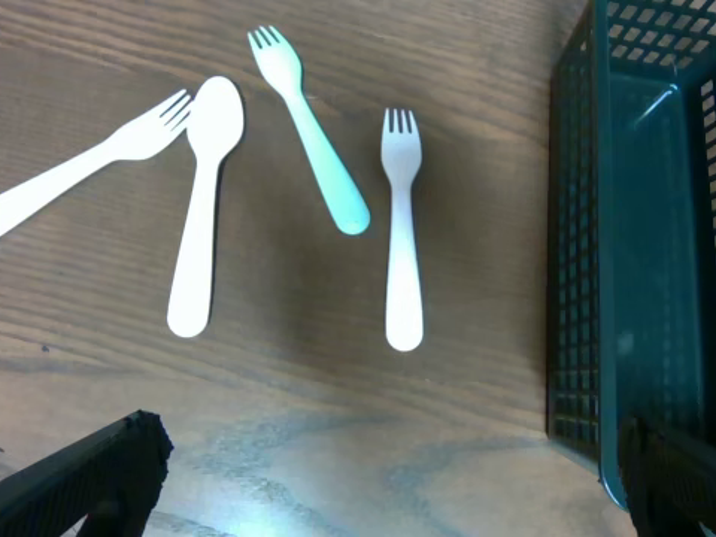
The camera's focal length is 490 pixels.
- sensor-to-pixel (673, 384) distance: 28.9cm
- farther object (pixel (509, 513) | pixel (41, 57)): pixel (41, 57)
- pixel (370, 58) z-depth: 33.2cm
